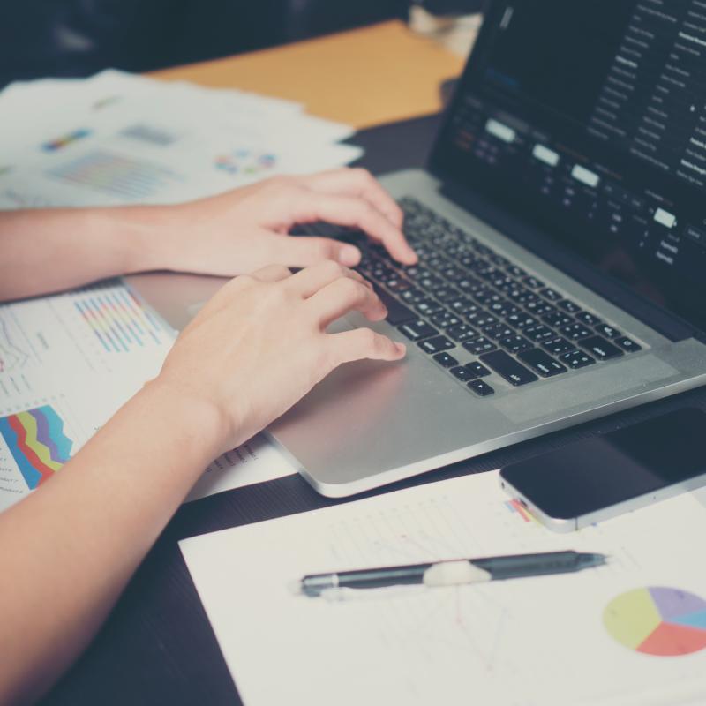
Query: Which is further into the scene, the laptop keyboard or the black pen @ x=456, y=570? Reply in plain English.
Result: I think the laptop keyboard.
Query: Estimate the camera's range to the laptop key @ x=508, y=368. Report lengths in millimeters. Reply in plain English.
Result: The depth is 772 millimetres.
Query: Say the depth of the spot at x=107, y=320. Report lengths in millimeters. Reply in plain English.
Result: Somewhere near 863 millimetres.
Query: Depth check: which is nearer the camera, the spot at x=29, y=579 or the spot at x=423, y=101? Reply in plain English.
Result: The spot at x=29, y=579 is nearer the lens.
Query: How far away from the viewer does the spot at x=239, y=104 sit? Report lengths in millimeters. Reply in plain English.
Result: Approximately 1181 millimetres.
